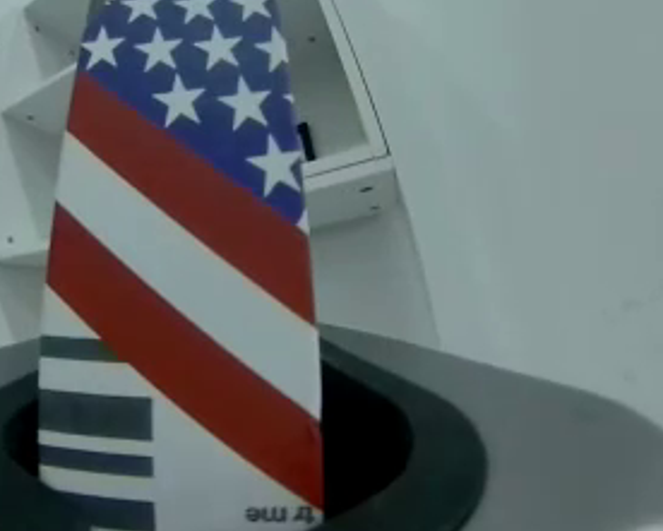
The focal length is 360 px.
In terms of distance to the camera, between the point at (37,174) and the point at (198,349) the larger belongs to the point at (37,174).
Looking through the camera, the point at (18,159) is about 55.9 centimetres away.
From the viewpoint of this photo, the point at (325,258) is 67.7 centimetres away.
